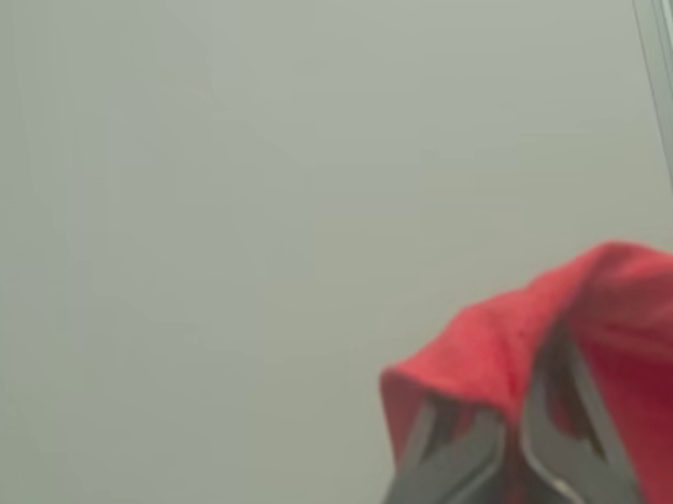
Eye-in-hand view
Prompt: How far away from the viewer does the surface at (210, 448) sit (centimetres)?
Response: 64.8

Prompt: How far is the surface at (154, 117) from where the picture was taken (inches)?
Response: 26.5

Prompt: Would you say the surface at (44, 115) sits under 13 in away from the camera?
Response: nope

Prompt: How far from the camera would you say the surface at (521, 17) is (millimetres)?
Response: 690

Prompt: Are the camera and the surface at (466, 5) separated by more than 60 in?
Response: nope

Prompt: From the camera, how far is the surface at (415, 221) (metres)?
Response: 0.669

